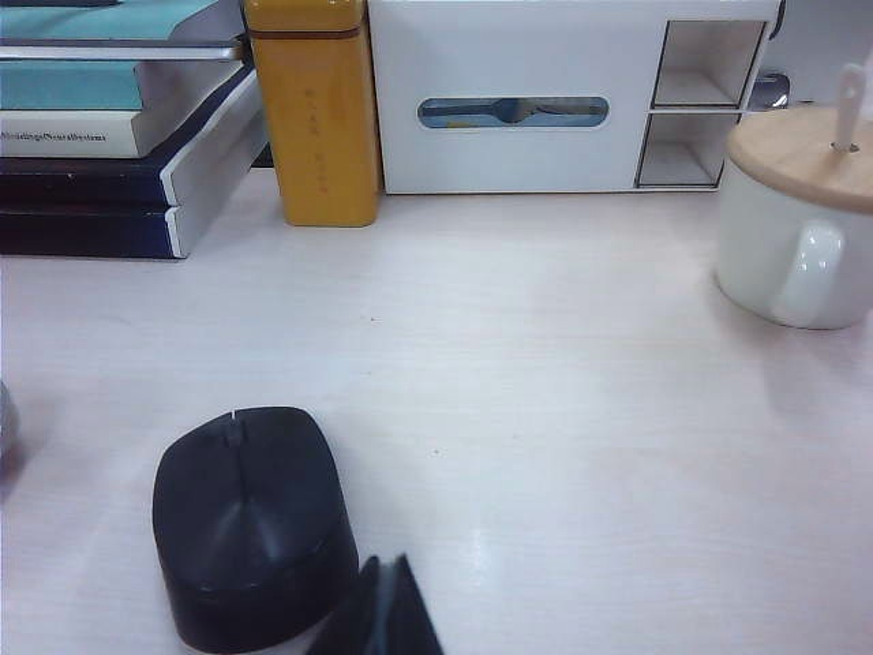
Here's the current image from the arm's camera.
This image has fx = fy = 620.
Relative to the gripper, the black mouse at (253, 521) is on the left.
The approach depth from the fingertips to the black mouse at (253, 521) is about 0.073 m.
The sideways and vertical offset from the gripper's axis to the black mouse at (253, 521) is 0.054 m to the left and 0.075 m down.
